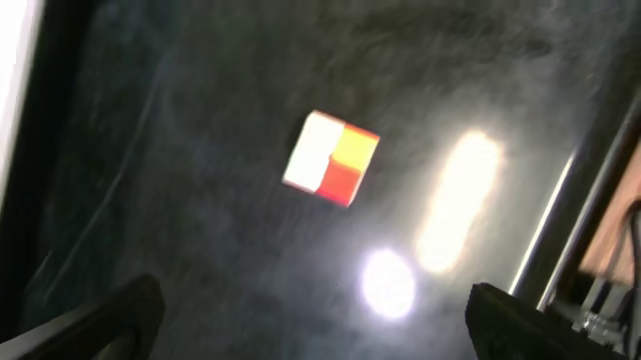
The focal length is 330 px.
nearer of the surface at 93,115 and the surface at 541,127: The surface at 541,127.
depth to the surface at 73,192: 12 in.
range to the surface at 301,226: 11 in.
